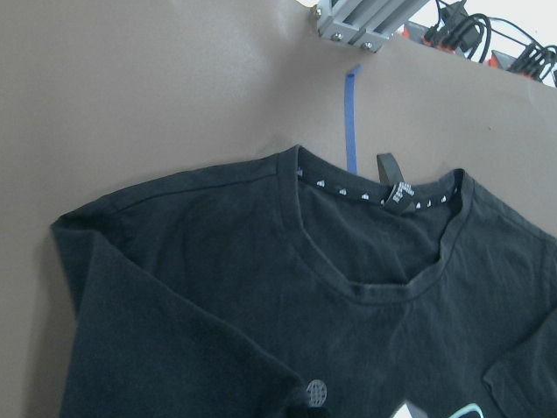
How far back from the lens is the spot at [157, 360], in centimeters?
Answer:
Roughly 23.0 cm.
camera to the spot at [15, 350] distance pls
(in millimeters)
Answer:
Roughly 224 mm.
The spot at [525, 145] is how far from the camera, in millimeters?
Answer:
Roughly 463 mm.
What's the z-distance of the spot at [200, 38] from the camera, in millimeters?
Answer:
Roughly 314 mm.
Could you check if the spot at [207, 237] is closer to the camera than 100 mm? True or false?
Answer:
False.
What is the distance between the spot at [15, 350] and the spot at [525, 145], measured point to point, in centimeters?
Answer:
Roughly 51.2 cm.
